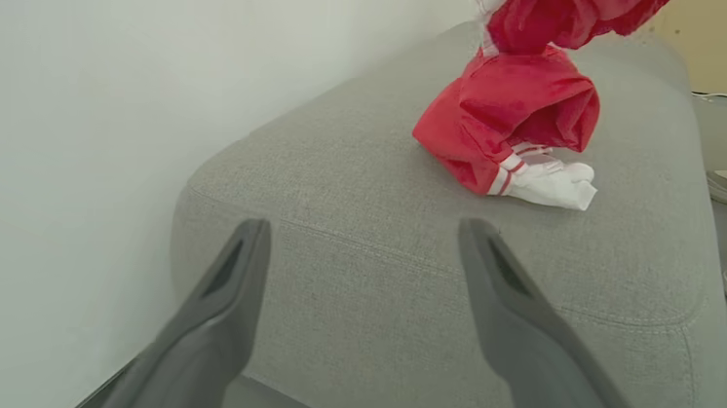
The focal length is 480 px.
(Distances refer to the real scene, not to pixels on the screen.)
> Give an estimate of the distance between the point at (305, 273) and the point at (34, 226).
Approximately 0.30 meters.
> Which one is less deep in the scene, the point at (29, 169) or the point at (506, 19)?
Going with the point at (506, 19).
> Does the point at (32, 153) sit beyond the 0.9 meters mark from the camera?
Nope
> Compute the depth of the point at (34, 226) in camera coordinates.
0.51 meters or so.
